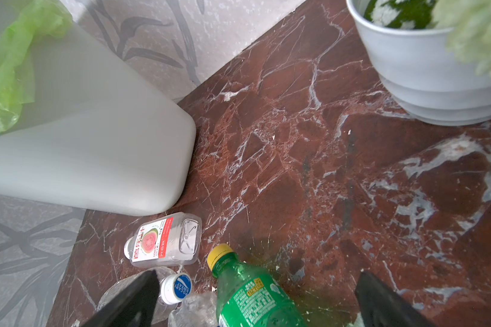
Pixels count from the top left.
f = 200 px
Of the two objects the yellow cap seen at column 223, row 248 and the green bottle, which is at the greater distance from the gripper's fingertips?
(A) the yellow cap (B) the green bottle
Answer:
(A)
For a robot that picked up the yellow cap seen at column 223, row 248, which way would it carry it to reach the white plant pot seen at column 435, row 86, left or right in the frame?
(A) left (B) right
Answer:
(B)
in terms of distance from the camera, is the yellow cap seen at column 223, row 248 farther or closer than the white plant pot seen at column 435, row 86?
(A) farther (B) closer
Answer:
(A)
To get to the green bottle, what vertical direction in the photo does the white plant pot seen at column 435, row 86 need to move in?
(A) down (B) up
Answer:
(A)
